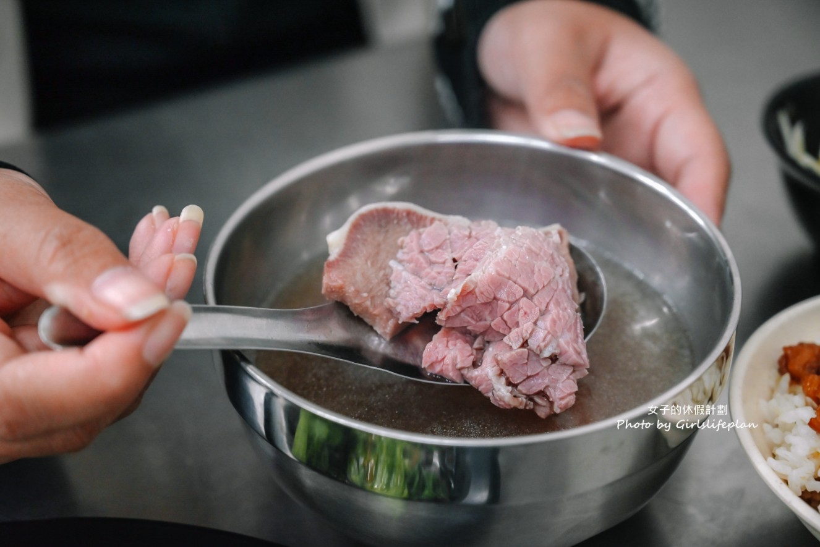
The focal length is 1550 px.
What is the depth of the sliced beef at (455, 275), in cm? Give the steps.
Opposite edges: (322, 289), (578, 289)
True size ≈ 6.9 cm
Size in the image = 578 − 322 = 256 px
Distance = focal length × true size / size in the image = 1550 × 6.9 / 256 = 41.8 cm
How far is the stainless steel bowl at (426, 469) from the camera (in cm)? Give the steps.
Opposite edges: (204, 295), (739, 295)
True size ≈ 14.6 cm
Size in the image = 739 − 204 = 535 px
Distance = focal length × true size / size in the image = 1550 × 14.6 / 535 = 42.3 cm
